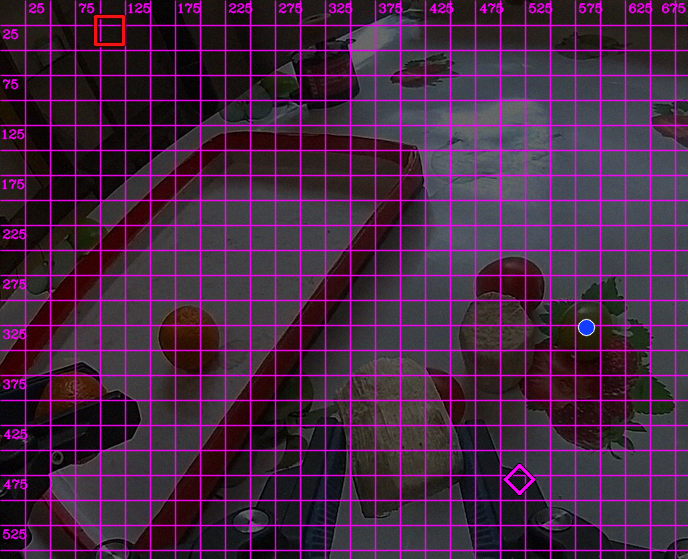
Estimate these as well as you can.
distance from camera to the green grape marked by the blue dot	18.5 cm.
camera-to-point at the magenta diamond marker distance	8.5 cm.
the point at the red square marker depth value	167.6 cm.
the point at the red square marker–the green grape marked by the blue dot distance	220.3 cm.
